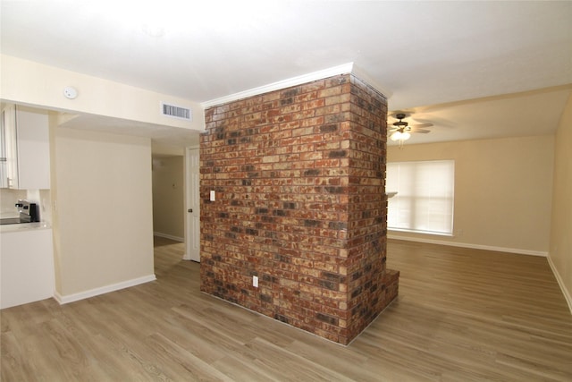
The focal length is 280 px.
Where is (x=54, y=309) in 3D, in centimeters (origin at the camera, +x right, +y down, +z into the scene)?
(-260, 133, 318)

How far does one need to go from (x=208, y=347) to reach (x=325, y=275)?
1.18 metres

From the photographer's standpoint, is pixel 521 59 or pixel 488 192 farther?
pixel 488 192

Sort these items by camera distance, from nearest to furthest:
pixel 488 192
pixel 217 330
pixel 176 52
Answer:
pixel 176 52 → pixel 217 330 → pixel 488 192

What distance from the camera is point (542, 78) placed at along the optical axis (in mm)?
2514

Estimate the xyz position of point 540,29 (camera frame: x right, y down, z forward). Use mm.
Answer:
(1568, -998, 1750)

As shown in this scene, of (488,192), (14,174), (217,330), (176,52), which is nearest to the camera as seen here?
(176,52)

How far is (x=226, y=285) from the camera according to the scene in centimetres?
331

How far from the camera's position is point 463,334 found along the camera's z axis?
105 inches

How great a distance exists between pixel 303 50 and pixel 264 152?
3.55 ft

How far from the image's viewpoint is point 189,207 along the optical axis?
17.1 feet

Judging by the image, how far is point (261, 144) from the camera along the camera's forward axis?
9.53 ft

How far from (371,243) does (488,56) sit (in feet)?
5.88

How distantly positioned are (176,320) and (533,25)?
369 centimetres

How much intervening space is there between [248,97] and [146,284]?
2911 mm

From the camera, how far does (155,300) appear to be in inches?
134

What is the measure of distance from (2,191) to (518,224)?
968 cm

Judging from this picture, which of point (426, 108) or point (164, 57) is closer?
point (164, 57)

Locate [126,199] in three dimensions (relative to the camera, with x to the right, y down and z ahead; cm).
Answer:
(-219, 12, 390)

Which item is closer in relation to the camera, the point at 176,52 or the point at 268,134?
the point at 176,52

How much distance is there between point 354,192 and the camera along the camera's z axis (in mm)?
2438

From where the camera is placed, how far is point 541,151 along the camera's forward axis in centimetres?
559

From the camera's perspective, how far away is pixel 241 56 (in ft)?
7.11
